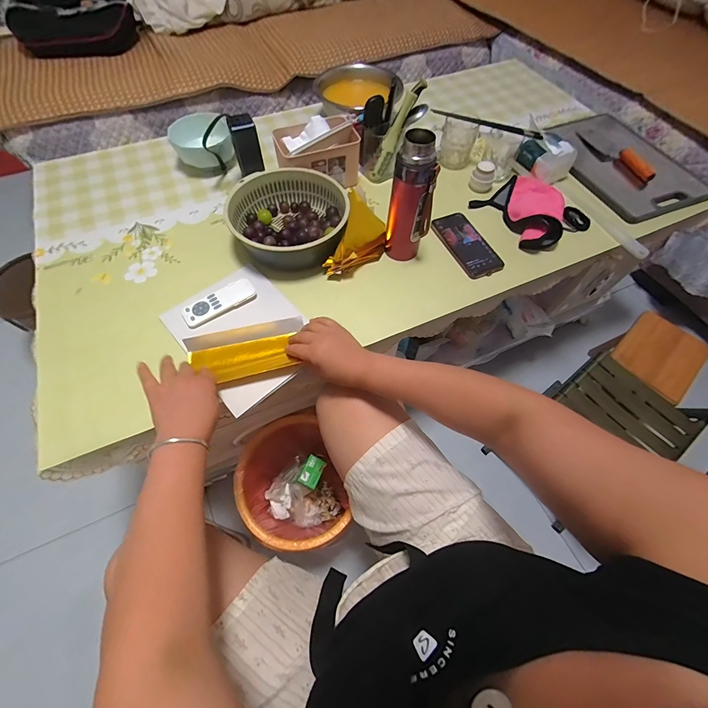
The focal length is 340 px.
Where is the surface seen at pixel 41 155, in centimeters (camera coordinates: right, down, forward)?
(-101.5, -64.4, 110.0)

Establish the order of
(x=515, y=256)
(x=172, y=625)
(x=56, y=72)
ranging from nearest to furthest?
(x=172, y=625) → (x=515, y=256) → (x=56, y=72)

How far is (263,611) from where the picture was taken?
0.421 m

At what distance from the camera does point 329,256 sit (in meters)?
0.630

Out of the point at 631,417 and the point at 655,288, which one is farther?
the point at 655,288

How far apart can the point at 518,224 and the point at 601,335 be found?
0.697 meters

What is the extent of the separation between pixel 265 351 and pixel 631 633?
1.642ft

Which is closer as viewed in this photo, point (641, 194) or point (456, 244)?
point (456, 244)

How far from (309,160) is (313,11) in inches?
52.36

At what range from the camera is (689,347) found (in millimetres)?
889

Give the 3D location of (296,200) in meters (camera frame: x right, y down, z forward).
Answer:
(-0.124, -0.331, 0.731)

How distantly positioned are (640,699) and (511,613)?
9.7 cm

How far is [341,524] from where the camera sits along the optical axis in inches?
25.06

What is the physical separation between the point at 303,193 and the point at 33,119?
1081 millimetres

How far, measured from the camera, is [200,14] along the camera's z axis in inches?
50.53

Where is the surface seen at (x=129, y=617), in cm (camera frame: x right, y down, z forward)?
(-17.9, 21.0, 27.1)

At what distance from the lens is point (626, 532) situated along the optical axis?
241 millimetres

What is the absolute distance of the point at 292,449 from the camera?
0.780m

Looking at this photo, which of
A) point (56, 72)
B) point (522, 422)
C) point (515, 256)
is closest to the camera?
point (522, 422)

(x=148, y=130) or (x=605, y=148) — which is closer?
(x=605, y=148)

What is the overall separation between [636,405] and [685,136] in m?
0.881

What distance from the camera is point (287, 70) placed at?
4.061 ft

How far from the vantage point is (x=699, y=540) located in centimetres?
20.8
